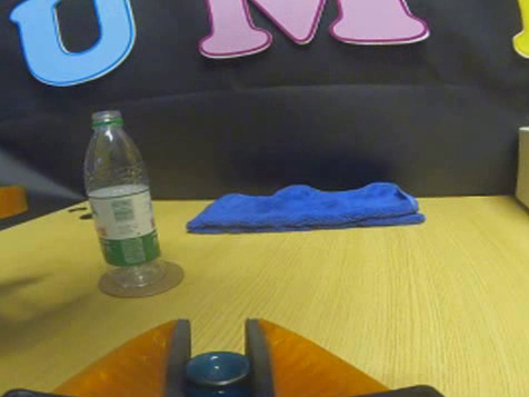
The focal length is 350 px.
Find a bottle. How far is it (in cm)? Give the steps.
Position in the image: (117, 179)
Edges: (90, 205), (149, 194)
Size in the image = sqrt((149 - 90)^2 + (205 - 194)^2) = 60 px
Actual size: about 6.3 cm
Depth = focal length * actual size / size in the image = 350 * 6.3 / 60 = 36.8 cm
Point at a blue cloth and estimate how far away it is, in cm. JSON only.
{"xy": [299, 207], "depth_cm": 55.0}
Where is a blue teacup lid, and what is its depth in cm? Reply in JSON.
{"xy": [216, 368], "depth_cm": 10.3}
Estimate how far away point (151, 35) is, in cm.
58.0
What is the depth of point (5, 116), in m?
0.735
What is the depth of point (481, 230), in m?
0.388
